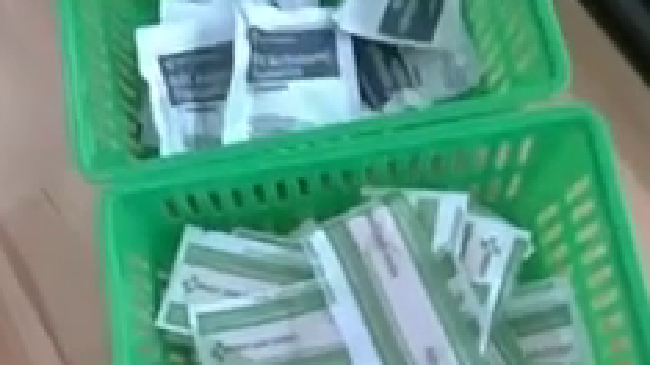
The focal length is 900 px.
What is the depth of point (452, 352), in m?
0.252
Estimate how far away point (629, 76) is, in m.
0.325
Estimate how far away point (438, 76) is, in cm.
32.0
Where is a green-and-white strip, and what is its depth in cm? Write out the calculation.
Pixel: (269, 341)
Opposite edges: (201, 360), (339, 333)
Span in the image = √((339 - 201)² + (360 - 333)²) = 141 px
Real span ≈ 4.4 cm
Depth = focal length × real span / span in the image = 900 × 4.4 / 141 = 28.1 cm
